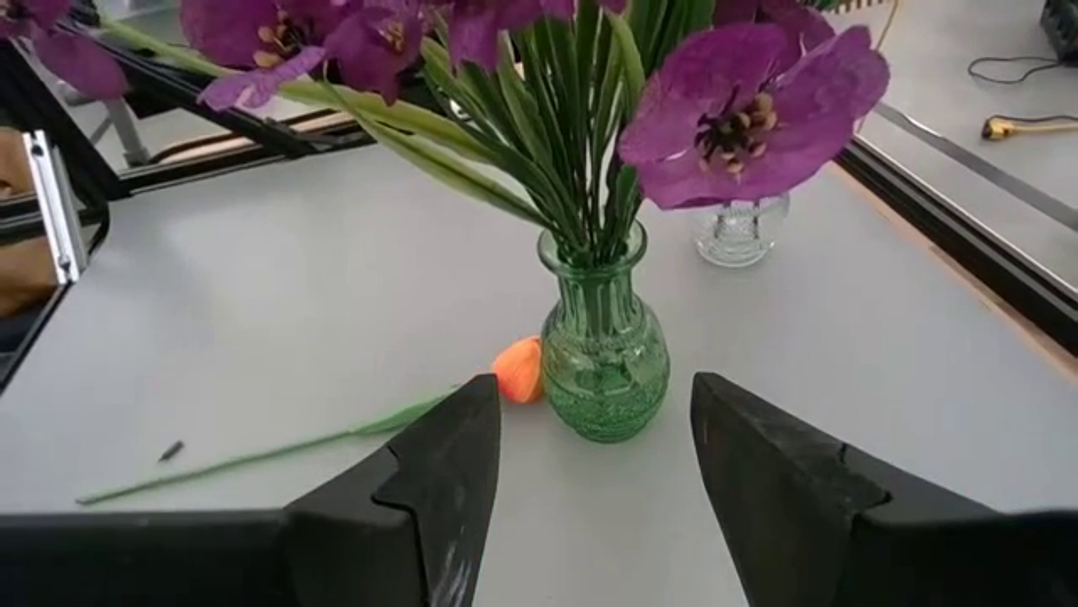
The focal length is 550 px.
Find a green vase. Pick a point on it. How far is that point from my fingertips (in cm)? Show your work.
Where the fingertips would meet: pixel (601, 397), depth ≈ 10.9 cm
Green vase: pixel (602, 361), depth ≈ 27.9 cm
Forward = object depth − fingertip depth = 27.9 − 10.9 = 17.0 cm
Right of the fingertips ≈ 1.7 cm
Down from the fingertips ≈ 1.1 cm
Distance = √(forward² + right² + down²) = √(17.0² + 1.7² + 1.1²) = 17.1 cm
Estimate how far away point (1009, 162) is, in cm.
197.7
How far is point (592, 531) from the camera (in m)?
0.291
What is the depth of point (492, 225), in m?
0.501
